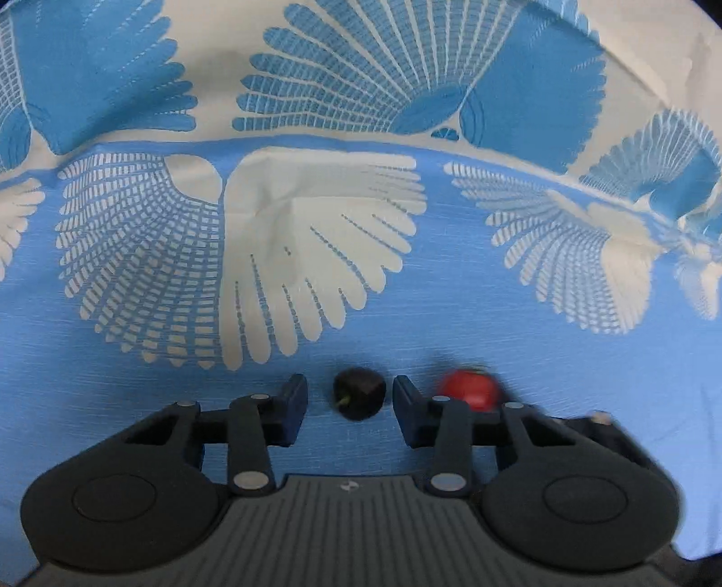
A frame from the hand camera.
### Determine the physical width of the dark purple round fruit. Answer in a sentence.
To fit around the dark purple round fruit, the fingers should spread 0.026 meters.

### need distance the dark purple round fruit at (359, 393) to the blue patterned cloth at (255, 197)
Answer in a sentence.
As the crow flies, the dark purple round fruit at (359, 393) to the blue patterned cloth at (255, 197) is 0.127 meters.

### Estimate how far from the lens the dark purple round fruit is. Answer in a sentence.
The distance between the lens and the dark purple round fruit is 0.160 meters.

